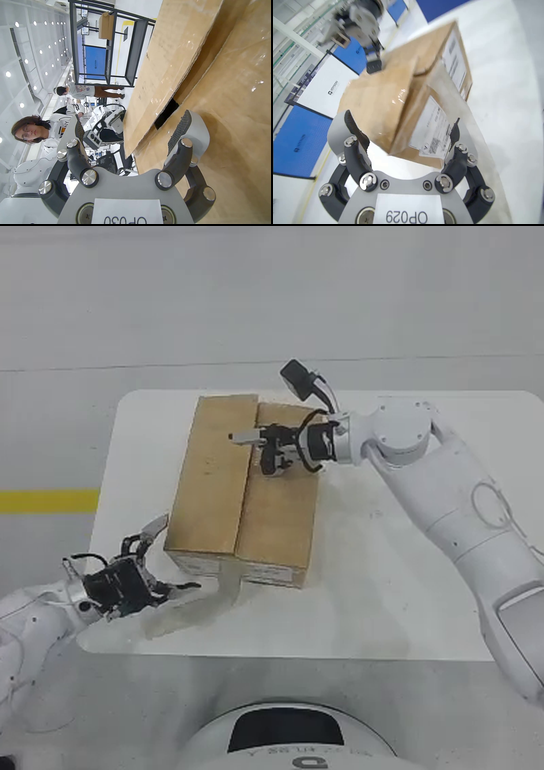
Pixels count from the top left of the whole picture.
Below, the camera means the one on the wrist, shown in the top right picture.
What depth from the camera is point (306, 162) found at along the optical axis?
2.071 m

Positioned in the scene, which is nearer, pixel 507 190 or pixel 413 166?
pixel 507 190

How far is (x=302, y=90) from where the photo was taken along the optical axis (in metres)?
2.071

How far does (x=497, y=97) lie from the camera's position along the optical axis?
8.26 inches

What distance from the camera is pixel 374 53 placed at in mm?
242

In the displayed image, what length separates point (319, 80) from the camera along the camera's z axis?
2.234m

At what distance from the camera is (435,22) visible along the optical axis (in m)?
0.585

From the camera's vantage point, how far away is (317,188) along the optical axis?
1860 millimetres

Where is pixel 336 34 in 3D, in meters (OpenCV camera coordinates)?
(-0.131, -0.154, 0.182)

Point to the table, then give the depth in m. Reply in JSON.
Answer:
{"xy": [501, 85], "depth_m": 0.216}

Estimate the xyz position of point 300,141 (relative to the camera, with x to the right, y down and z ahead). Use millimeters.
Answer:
(-2204, 565, 1998)

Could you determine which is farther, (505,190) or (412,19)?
(412,19)

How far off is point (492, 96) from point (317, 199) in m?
2.786

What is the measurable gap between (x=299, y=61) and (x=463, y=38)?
18.523 ft

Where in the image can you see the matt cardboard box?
[374,99]

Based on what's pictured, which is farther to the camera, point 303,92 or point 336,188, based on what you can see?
point 303,92

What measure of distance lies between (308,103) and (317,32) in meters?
3.717

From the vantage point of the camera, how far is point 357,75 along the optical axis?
2926 millimetres

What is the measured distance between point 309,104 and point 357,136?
113.17 inches
